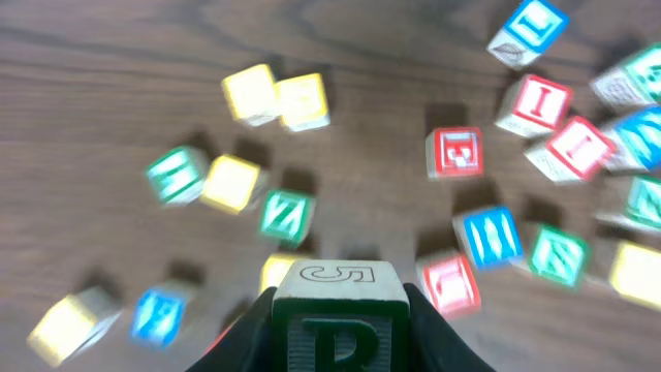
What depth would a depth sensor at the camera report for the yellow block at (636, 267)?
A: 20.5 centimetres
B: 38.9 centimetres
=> A: 20.5 centimetres
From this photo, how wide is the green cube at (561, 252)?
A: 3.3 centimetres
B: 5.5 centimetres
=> A: 3.3 centimetres
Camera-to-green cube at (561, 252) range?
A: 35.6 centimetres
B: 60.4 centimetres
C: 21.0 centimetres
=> C: 21.0 centimetres
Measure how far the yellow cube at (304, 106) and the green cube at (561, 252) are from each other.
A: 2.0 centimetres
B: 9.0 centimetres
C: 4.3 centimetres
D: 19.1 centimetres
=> D: 19.1 centimetres
